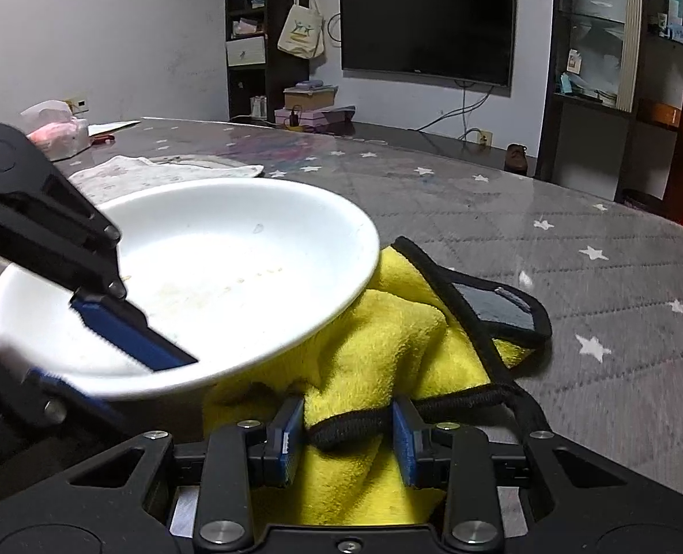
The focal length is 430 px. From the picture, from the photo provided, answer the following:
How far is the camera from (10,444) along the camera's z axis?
9.6 centimetres

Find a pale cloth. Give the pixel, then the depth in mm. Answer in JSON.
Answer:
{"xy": [165, 173], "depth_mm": 505}

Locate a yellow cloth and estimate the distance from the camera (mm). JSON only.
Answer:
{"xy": [378, 340], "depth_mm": 147}

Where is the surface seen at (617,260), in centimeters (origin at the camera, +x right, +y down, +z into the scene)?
(23.0, -1.7, 30.7)

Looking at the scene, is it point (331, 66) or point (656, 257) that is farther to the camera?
point (331, 66)

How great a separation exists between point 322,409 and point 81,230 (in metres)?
0.121

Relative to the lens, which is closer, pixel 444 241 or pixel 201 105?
pixel 444 241

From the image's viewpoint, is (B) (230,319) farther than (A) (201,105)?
No

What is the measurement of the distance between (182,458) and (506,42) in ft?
7.723

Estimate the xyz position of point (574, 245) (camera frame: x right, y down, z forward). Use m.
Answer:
(0.196, -0.029, 0.325)

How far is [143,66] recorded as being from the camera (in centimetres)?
211.5

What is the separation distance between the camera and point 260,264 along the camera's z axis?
24.9 centimetres

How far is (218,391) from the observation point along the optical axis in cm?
14.0

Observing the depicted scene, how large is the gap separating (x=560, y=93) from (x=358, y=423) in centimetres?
188.6

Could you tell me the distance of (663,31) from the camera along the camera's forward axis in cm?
121.6

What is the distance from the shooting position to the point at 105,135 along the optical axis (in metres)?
0.726

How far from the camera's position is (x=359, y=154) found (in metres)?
0.548

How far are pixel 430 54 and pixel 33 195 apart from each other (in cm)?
240.9

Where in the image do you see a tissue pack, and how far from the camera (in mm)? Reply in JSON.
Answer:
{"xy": [56, 129], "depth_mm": 613}

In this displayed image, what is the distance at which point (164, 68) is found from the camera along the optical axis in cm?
223.3
